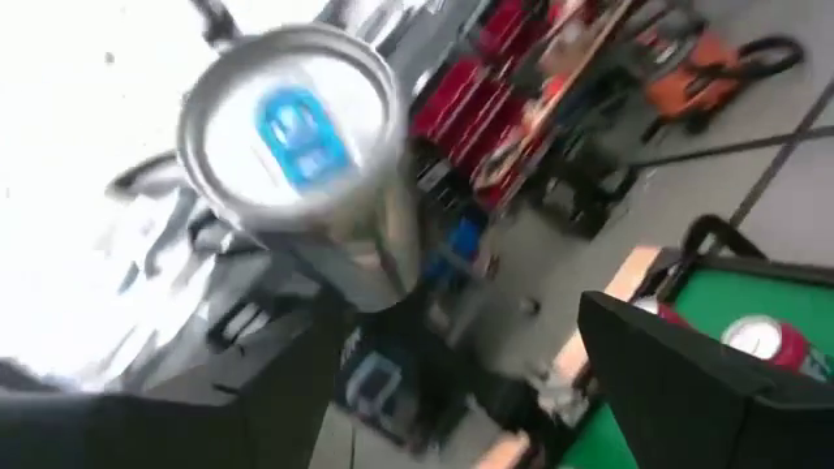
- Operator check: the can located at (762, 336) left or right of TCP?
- Right
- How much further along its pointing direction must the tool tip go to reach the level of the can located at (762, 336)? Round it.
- 0.23 meters
